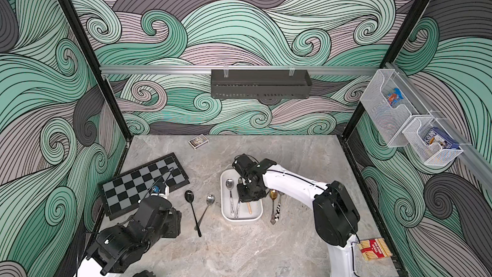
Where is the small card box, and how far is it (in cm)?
(197, 141), 119.1 cm
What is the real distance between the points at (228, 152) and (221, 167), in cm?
10.2
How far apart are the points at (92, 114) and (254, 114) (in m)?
0.74
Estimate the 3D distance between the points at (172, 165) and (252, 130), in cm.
47.4
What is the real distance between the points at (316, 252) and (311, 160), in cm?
45.3
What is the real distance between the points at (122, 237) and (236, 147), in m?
0.80
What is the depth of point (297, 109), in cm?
116.1
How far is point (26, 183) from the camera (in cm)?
64.3
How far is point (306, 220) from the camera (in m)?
0.94
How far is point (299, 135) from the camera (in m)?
1.27
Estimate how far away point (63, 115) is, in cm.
78.8
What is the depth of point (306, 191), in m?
0.56
